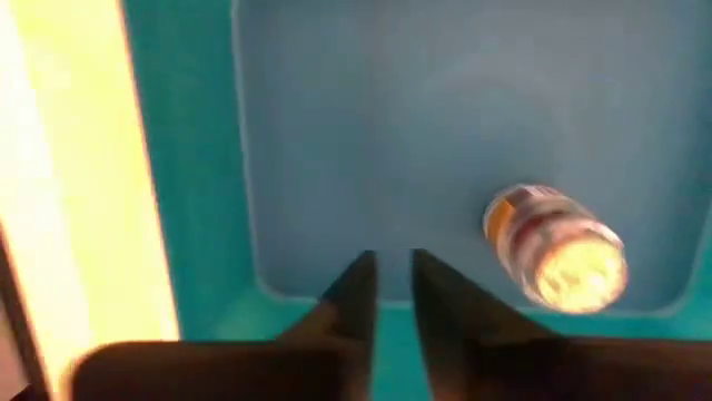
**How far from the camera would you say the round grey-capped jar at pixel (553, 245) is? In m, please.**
0.134 metres

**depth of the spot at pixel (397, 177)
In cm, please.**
18.8 centimetres

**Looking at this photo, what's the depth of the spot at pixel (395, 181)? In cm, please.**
18.9 centimetres

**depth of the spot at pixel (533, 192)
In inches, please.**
6.7 inches

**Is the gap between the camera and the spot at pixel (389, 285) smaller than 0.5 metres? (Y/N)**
Y

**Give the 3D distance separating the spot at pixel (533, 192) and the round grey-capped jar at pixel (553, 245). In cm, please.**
4.4 centimetres

